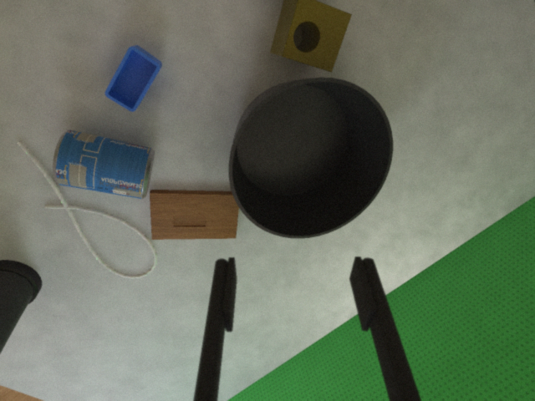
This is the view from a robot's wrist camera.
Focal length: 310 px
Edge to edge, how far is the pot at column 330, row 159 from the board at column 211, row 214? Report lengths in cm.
2.1 cm

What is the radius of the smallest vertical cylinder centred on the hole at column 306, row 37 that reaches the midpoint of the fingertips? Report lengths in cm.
12.4 cm

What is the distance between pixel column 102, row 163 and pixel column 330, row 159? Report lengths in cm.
34.4 cm

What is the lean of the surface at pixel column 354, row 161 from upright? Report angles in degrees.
10°

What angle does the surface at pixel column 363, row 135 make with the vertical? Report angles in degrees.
10°

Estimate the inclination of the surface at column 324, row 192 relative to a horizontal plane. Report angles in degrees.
79°

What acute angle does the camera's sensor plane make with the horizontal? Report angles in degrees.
31°

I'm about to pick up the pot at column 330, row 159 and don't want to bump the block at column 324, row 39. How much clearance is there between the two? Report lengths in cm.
0.9 cm

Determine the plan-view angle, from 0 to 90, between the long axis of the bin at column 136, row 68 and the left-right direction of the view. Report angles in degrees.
52°

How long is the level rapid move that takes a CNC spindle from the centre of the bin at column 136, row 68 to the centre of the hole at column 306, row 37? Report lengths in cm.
21.6 cm

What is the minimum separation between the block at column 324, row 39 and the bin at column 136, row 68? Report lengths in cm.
14.7 cm

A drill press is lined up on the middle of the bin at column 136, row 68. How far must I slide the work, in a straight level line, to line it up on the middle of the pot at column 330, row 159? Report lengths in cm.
24.6 cm

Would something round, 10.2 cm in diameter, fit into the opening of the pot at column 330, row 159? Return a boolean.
true

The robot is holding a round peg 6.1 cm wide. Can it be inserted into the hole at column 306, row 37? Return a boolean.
false

